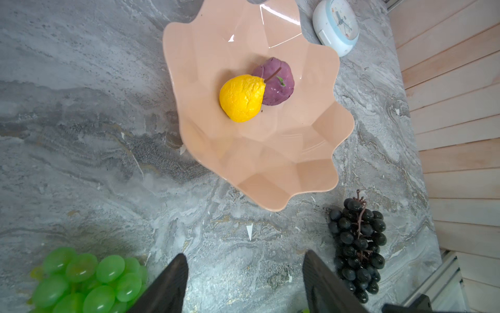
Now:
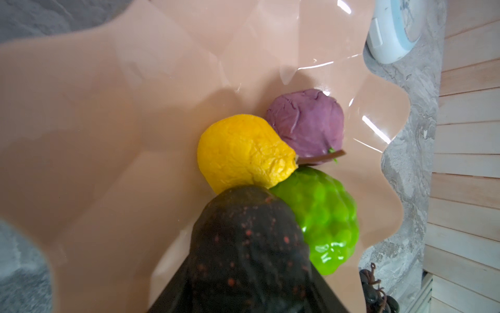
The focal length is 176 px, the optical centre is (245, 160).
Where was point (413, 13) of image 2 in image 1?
[350, 25]
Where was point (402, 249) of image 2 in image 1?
[401, 207]
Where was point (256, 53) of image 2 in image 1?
[248, 41]
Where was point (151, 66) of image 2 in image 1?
[207, 38]
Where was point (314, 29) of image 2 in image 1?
[276, 28]
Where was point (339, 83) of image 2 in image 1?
[297, 56]
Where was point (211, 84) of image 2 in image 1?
[228, 53]
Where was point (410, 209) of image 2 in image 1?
[399, 172]
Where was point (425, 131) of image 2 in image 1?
[397, 109]
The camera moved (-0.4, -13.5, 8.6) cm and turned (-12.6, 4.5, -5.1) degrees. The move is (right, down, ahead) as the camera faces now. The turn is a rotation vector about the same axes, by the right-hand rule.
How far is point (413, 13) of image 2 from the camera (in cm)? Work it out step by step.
Match in image 1: (350, 25)
Lens distortion: small, but non-square pixels can throw off triangulation
Depth: about 22.4 cm
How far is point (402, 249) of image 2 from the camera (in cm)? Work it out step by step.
Match in image 1: (401, 207)
Lens distortion: small, but non-square pixels can throw off triangulation
Depth: about 37.0 cm
